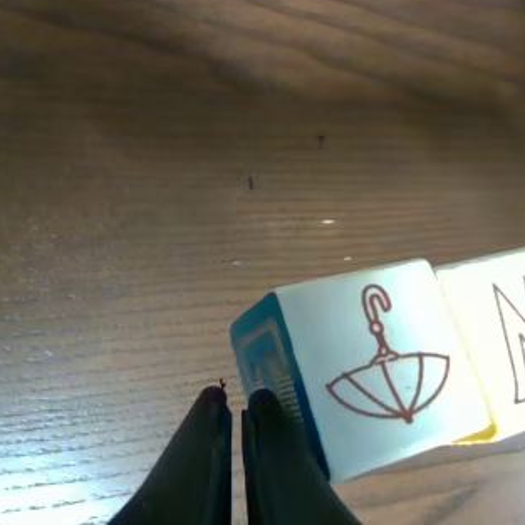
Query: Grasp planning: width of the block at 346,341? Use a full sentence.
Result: Measured across, the block at 346,341 comes to 3.3 centimetres.
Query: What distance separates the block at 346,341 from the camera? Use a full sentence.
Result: In camera coordinates, the block at 346,341 has a depth of 9.0 centimetres.
